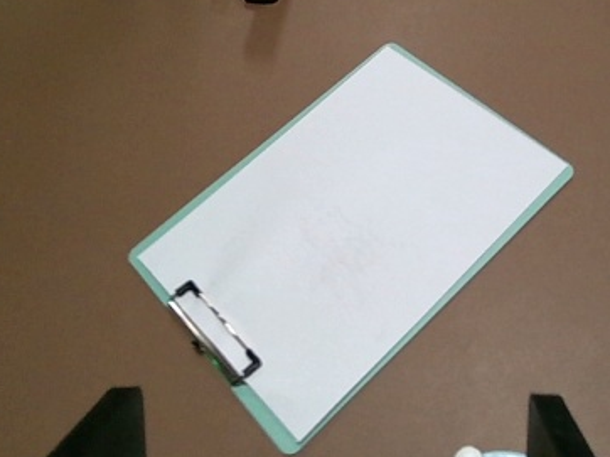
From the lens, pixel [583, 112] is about 0.527 metres away.
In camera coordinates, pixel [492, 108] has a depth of 0.551 metres.
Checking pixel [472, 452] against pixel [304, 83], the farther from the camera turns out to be pixel [304, 83].
